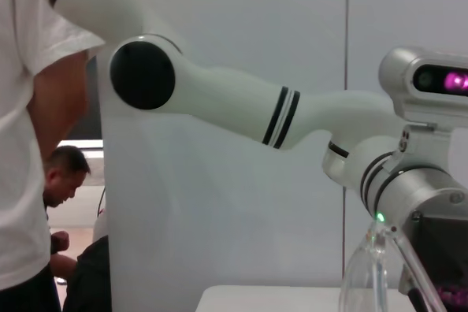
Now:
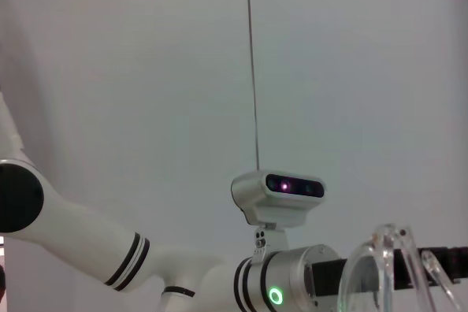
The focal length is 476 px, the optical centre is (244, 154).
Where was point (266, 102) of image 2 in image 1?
[360, 8]
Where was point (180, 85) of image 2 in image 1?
out of view
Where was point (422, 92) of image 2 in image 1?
out of view
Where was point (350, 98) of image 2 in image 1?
[452, 5]
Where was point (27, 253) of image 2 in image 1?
[124, 148]
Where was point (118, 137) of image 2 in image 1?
[208, 41]
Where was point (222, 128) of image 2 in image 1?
[312, 35]
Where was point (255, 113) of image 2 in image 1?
[347, 19]
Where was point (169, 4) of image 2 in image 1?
out of view
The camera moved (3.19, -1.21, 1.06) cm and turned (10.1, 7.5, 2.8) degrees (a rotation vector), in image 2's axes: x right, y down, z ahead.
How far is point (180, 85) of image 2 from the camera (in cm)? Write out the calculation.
In image 1: out of view, so can't triangulate
Estimated depth ≈ 70.7 cm
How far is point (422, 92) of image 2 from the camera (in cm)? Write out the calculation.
In image 1: out of view, so can't triangulate
Estimated depth ≈ 75.5 cm
